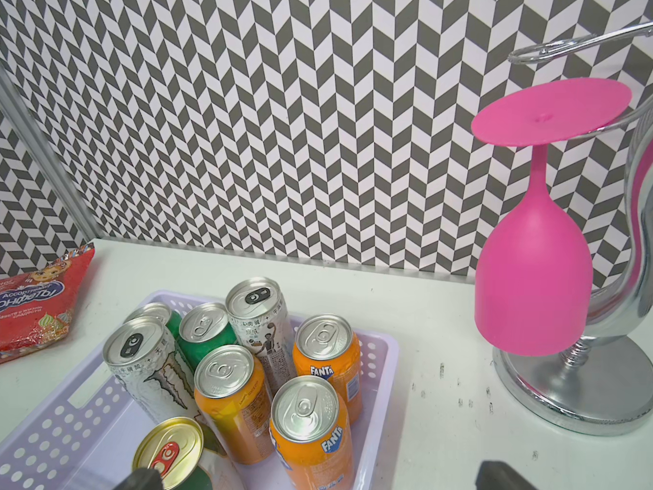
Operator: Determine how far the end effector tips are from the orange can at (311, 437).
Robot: 155 mm
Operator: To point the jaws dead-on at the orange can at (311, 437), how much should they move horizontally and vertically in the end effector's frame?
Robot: Right 7 mm, then down 111 mm
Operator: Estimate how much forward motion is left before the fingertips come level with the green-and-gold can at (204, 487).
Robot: 95 mm
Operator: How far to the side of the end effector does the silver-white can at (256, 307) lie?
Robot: Left 42 mm
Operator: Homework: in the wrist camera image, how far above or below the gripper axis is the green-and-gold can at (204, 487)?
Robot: Down 148 mm
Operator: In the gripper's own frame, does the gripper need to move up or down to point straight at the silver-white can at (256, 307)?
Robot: Down
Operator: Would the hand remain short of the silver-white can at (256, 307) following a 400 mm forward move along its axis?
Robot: No
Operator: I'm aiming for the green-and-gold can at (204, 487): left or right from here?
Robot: Left
